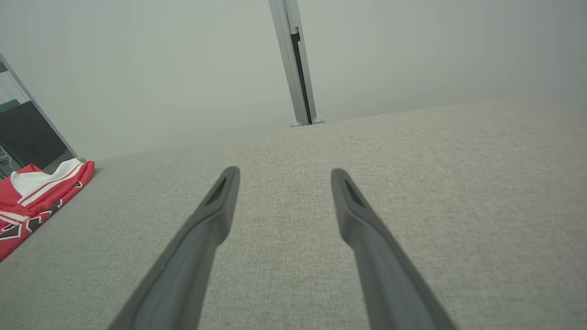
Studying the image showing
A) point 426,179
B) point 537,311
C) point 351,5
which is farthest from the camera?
point 351,5

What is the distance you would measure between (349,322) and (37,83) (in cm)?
117.9

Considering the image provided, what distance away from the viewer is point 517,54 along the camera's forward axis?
528 millimetres

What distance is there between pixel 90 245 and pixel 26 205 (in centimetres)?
20.3

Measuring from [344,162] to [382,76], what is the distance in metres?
0.43

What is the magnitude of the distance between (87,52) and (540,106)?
1.06 m

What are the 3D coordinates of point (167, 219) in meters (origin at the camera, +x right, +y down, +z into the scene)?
(-0.147, 0.063, 0.266)

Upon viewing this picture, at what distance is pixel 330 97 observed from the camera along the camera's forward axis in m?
0.66

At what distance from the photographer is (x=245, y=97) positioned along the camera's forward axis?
2.236 ft

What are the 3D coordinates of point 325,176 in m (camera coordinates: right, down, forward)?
(0.037, 0.013, 0.271)

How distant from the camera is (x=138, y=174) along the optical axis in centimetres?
38.7

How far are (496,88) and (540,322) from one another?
648 millimetres

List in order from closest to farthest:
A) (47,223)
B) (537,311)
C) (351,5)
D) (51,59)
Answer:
(537,311)
(47,223)
(351,5)
(51,59)

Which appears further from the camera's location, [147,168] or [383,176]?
[147,168]

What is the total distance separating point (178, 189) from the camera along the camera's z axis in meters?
0.31

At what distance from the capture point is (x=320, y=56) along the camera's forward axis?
1.959 ft

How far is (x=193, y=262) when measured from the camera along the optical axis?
2.46 inches

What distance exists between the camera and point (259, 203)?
0.26 metres

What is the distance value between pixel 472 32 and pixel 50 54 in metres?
1.19

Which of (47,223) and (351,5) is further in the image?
(351,5)

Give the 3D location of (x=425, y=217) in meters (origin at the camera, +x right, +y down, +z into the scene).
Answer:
(0.113, 0.045, 0.201)

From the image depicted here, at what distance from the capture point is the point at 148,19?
1.936ft

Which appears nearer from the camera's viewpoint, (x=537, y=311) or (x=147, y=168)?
(x=537, y=311)
